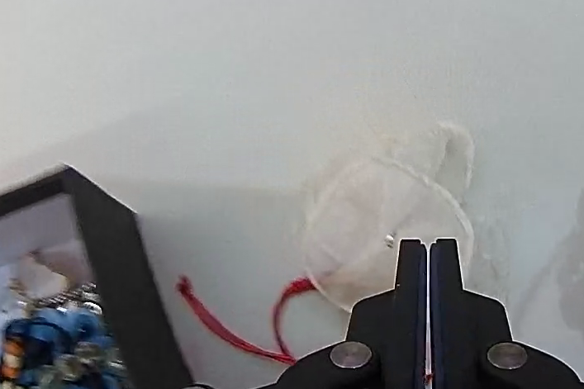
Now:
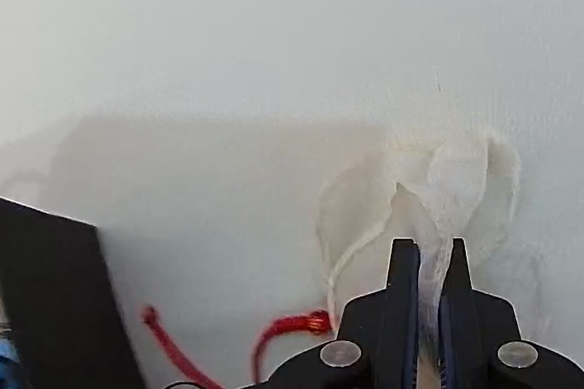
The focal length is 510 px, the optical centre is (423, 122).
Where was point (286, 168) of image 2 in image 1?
[292, 159]
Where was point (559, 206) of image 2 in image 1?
[511, 185]
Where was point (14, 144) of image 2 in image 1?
[48, 146]
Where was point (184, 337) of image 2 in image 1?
[209, 301]
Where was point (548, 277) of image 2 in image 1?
[505, 241]
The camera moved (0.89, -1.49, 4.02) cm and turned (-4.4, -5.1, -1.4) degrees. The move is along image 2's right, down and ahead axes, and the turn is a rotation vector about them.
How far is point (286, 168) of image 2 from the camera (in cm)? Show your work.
Match in image 1: (292, 159)
Lens distortion: small
Without the rotation = (292, 159) rotated by (4.4, 5.1, 1.4) degrees = (339, 117)
Disparity in x = 339 - 286 = 53 px
Pixels from centre = 339 - 423 = -84 px
Depth = (focal length · move right - pixels from centre · move ahead) / disparity = (510 · 0.89 - (-84) · 4.02) / 53 = (453.9 - (-337.68)) / 53 = 791.58 / 53 = 14.9 cm
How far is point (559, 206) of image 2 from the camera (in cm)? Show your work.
Match in image 1: (511, 185)
Lens distortion: small
Without the rotation = (511, 185) rotated by (4.4, 5.1, 1.4) degrees = (557, 149)
Disparity in y = 149 - 206 = -57 px
Pixels from centre = 149 - 122 = 27 px
Depth = (focal length · move down - pixels from centre · move ahead) / disparity = (510 · (-1.49) - 27 · 4.02) / (-57) = (-759.9 - 108.54) / (-57) = -868.44 / (-57) = 15.2 cm
